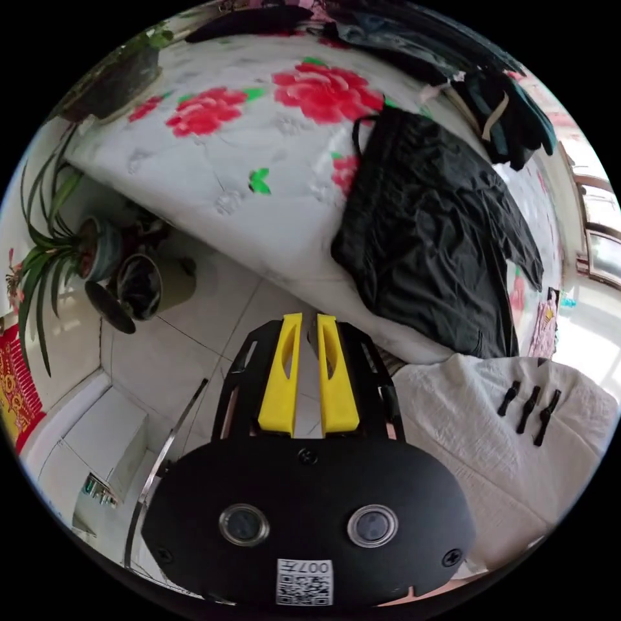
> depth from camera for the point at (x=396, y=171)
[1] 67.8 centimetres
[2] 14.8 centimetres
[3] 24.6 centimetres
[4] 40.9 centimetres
3
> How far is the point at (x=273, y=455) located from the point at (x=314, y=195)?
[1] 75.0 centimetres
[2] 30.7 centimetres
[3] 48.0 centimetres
2
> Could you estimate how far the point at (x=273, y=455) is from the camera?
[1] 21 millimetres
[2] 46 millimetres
2
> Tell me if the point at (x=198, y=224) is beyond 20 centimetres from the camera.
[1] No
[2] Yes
2
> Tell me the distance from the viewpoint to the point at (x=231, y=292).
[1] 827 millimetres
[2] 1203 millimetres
2
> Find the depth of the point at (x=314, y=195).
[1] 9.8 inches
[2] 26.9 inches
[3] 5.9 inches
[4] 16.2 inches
1
